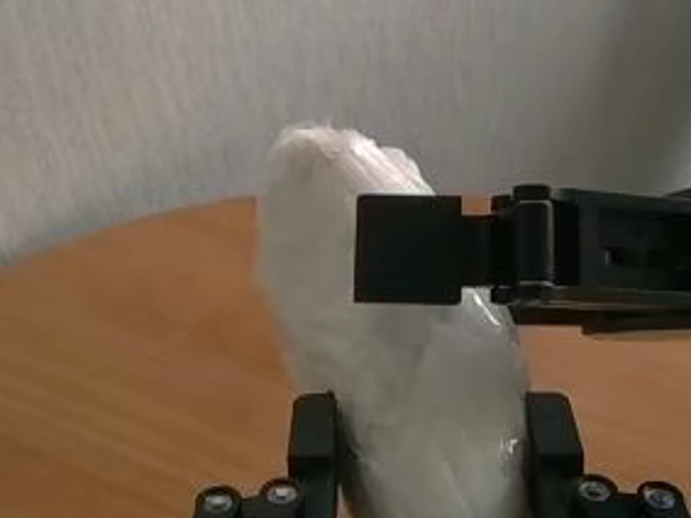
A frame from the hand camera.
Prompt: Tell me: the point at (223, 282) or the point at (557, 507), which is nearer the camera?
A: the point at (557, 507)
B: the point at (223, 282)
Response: A: the point at (557, 507)

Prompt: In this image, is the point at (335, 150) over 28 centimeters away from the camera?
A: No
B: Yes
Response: A: No

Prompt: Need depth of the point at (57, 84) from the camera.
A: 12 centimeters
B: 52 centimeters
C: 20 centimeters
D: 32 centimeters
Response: B: 52 centimeters

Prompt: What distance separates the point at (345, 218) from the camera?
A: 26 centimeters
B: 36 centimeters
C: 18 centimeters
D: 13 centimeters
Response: C: 18 centimeters

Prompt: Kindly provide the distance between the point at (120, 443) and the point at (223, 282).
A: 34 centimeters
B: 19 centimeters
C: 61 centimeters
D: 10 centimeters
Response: D: 10 centimeters

